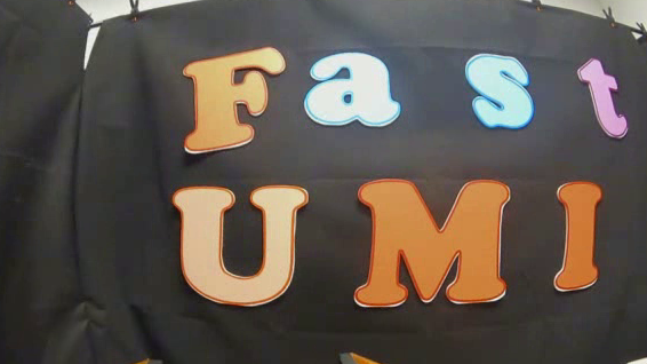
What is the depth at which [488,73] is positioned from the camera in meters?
0.869

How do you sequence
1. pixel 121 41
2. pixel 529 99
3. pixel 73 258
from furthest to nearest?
pixel 121 41
pixel 529 99
pixel 73 258

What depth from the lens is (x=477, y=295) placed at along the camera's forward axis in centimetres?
72.9

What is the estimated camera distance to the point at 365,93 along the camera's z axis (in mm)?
879

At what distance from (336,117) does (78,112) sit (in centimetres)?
72.5

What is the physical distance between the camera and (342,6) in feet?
3.208

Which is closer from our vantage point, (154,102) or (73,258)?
(73,258)

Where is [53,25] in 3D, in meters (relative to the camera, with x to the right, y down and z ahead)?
(-0.737, -0.536, 0.745)

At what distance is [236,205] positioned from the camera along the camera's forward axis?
32.34 inches

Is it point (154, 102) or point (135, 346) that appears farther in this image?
point (154, 102)

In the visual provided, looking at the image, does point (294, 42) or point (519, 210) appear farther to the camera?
point (294, 42)

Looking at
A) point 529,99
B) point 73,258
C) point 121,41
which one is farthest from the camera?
point 121,41

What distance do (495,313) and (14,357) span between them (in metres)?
1.040

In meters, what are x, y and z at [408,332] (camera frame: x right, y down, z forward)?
(0.201, 0.363, 0.723)

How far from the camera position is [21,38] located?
24.02 inches

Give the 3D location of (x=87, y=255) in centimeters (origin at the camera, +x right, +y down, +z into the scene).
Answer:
(-58.1, 21.0, 75.5)

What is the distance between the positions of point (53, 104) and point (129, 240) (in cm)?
46.9

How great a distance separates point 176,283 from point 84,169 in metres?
0.423

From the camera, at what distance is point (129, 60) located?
94.6 cm

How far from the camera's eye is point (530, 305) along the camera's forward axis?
723mm

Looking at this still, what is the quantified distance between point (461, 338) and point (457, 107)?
1.989 ft

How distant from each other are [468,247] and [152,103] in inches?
35.84

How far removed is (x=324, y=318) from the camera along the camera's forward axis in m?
0.741
